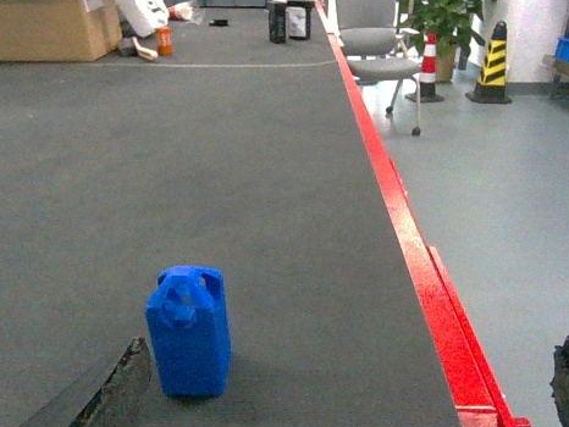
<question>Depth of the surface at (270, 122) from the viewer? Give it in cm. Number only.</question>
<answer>95.1</answer>
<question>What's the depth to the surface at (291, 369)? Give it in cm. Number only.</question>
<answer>37.2</answer>
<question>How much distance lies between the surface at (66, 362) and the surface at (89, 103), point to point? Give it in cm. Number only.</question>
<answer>81.5</answer>
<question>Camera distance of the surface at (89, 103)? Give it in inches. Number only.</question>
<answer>42.3</answer>
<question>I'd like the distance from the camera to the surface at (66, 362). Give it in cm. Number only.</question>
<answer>38.6</answer>
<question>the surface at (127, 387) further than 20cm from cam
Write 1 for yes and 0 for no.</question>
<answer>0</answer>
